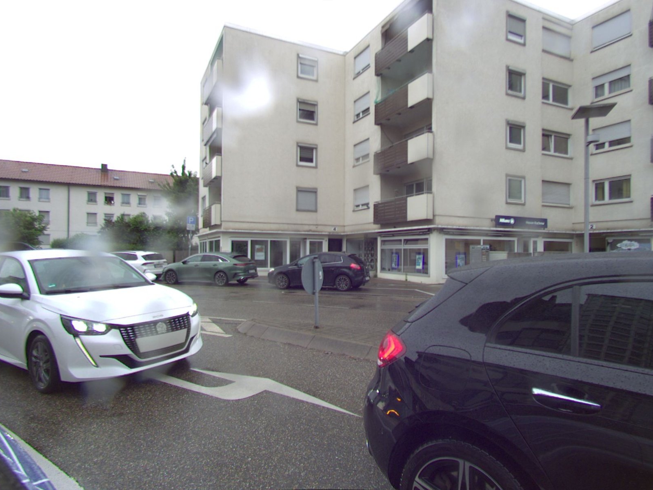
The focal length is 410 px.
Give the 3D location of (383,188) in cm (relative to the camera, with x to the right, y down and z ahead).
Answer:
(326, -314, 2315)

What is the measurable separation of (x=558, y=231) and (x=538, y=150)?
4352 mm

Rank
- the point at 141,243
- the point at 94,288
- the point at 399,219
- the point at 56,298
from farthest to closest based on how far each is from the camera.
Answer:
1. the point at 141,243
2. the point at 399,219
3. the point at 94,288
4. the point at 56,298

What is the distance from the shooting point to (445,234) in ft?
62.1

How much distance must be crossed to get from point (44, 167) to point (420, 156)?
174ft

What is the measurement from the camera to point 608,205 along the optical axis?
21346 millimetres

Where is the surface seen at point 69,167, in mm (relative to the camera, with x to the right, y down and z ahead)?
(-33768, -9867, 53821)

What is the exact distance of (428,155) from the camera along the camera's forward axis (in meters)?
18.8

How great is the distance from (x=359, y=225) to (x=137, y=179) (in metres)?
42.7

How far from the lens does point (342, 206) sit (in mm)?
26981

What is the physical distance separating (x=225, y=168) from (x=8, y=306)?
65.4 ft

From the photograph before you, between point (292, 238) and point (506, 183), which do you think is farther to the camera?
point (292, 238)

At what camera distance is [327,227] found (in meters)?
26.5

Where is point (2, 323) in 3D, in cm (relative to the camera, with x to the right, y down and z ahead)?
(-360, 85, 457)

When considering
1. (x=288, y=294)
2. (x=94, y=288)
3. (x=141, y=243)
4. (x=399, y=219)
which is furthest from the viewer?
(x=141, y=243)

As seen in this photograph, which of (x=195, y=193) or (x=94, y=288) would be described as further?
(x=195, y=193)

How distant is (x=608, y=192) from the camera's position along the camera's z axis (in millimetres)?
21501

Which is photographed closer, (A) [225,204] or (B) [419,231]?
(B) [419,231]

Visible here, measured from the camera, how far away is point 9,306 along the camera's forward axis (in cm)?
451

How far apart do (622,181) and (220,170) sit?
24281 millimetres

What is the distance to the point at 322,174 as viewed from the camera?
26.4m

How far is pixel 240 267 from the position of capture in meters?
17.4

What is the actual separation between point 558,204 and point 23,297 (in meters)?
24.7
